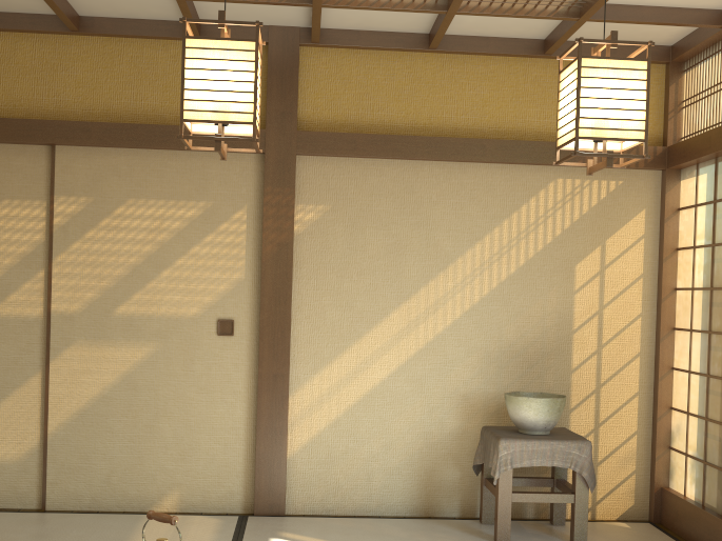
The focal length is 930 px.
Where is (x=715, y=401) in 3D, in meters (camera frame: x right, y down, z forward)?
(2.00, 0.74, 5.24)

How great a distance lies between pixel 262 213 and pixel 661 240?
251 centimetres

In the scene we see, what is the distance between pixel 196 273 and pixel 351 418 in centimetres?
131

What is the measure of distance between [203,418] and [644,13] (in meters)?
3.46

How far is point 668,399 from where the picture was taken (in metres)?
5.84

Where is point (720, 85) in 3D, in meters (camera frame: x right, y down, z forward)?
(2.05, -1.05, 5.36)

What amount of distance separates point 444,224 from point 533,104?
0.94 metres

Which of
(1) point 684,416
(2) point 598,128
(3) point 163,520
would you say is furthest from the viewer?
(1) point 684,416

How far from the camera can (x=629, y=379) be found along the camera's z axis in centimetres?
590

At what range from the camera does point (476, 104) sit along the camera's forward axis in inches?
232

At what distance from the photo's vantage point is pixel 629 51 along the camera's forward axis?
5.88m

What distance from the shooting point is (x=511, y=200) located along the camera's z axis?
5.89 meters

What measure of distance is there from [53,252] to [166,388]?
1.08 meters

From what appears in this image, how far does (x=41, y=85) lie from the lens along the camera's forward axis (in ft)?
18.8

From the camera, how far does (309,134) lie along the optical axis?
5.74 metres

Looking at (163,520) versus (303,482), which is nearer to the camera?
(163,520)

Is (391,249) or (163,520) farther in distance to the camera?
(391,249)

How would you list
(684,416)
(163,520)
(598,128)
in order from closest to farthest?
(598,128), (163,520), (684,416)

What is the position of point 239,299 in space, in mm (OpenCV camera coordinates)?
(-748, 180, 5769)

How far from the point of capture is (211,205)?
18.9ft

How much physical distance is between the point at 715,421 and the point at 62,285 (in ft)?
12.8

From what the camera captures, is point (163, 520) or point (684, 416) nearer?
point (163, 520)

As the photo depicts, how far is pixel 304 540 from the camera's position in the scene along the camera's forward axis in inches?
201
